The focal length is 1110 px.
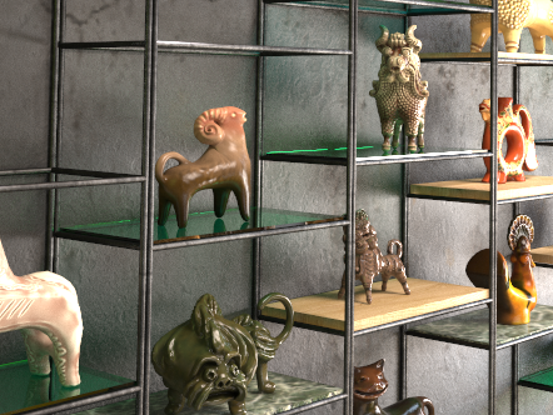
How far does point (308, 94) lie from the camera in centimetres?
250

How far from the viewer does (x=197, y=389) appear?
1.97 meters

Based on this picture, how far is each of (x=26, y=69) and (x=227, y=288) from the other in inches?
25.6

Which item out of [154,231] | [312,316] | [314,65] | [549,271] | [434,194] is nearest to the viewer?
[154,231]

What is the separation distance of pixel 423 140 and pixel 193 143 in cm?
56

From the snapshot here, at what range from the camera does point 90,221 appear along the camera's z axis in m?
2.13

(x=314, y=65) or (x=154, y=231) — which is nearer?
(x=154, y=231)

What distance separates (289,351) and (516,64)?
109cm

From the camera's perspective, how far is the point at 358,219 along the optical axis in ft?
7.98

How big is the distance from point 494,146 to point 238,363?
0.88 meters

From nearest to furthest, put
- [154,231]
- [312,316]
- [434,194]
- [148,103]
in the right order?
1. [148,103]
2. [154,231]
3. [312,316]
4. [434,194]

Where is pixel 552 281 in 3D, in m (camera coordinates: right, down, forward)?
(0.81, 0.22, 3.28)

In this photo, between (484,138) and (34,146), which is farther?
(484,138)

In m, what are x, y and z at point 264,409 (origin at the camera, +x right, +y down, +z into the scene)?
(-0.02, 0.36, 2.13)

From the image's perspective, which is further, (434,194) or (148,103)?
(434,194)

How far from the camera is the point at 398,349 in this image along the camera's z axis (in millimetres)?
2793

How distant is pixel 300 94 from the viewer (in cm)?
248

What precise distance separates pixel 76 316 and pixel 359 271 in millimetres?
764

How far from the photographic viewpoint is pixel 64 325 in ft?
6.04

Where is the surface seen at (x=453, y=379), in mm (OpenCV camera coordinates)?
(464, 446, 2964)

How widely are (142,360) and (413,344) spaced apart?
3.60ft

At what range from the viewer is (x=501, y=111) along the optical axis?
280 cm

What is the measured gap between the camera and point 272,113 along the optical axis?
2.42m
